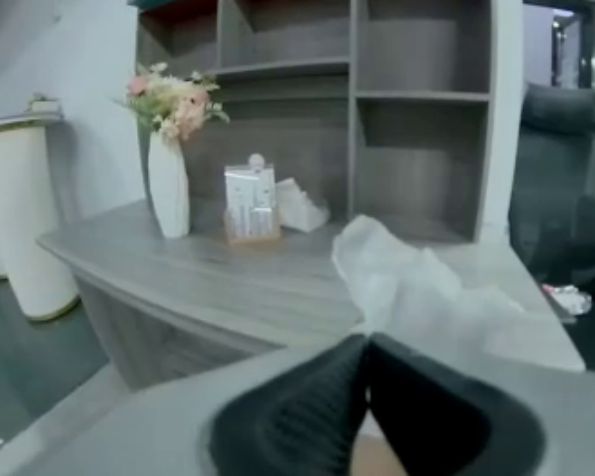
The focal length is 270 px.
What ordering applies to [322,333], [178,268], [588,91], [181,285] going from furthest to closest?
[588,91]
[178,268]
[181,285]
[322,333]

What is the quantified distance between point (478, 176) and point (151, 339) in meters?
0.98

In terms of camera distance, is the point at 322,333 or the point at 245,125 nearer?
the point at 322,333

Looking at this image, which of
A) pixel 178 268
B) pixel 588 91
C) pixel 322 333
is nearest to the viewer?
pixel 322 333

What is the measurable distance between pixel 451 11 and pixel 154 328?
115.0 cm

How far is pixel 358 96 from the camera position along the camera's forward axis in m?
0.44

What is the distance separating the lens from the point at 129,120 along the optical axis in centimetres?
87.9

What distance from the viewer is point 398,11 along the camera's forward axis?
433 millimetres

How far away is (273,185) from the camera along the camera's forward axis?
515 mm

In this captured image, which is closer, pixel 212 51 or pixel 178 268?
pixel 178 268

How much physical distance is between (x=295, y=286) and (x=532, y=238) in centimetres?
73.8

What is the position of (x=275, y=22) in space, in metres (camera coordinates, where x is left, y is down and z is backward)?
(0.075, -0.518, -0.553)

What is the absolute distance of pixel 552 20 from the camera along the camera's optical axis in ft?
5.38

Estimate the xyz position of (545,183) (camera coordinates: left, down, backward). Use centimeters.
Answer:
(-73.8, -14.7, -60.0)

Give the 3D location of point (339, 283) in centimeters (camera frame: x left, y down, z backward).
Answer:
(-5.6, 6.3, -37.3)

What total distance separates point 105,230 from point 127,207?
0.650 ft

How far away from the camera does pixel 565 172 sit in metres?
0.57

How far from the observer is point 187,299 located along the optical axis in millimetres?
357

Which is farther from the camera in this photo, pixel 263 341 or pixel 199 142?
pixel 199 142

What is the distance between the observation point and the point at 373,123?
0.55 metres

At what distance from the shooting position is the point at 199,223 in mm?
627

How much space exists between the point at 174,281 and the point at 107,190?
0.96 meters

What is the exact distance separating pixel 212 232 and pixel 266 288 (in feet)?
0.83
